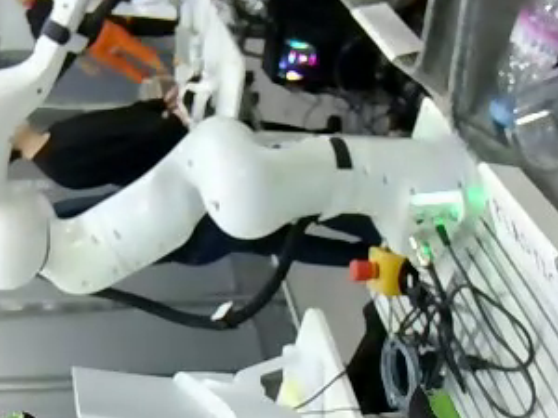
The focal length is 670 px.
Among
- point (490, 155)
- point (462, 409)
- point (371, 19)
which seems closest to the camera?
point (490, 155)

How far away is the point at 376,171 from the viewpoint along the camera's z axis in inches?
38.14

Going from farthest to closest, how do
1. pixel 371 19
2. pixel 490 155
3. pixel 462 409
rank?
1. pixel 462 409
2. pixel 371 19
3. pixel 490 155

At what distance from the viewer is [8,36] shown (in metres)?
5.633

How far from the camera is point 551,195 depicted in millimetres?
564

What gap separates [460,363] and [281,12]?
1.353m

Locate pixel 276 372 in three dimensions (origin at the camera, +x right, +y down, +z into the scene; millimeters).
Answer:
(-3, 344, 1403)

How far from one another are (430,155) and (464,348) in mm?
289

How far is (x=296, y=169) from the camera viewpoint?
939mm

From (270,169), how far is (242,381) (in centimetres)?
50.4

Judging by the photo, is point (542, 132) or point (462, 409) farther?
point (462, 409)

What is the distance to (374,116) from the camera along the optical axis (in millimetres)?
2660

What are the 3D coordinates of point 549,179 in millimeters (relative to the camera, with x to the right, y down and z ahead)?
(243, -29, 578)

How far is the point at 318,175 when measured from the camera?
95.8 centimetres

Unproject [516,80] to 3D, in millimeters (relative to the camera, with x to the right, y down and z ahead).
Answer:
(226, -123, 611)

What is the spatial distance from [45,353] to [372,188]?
261.5 centimetres

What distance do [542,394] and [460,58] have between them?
0.458 meters

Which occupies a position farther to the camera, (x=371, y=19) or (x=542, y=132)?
(x=371, y=19)

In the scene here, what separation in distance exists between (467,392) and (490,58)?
1.835ft

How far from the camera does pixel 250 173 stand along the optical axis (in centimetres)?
88.8

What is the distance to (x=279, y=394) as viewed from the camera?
4.360 ft

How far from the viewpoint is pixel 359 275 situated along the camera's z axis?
1150mm
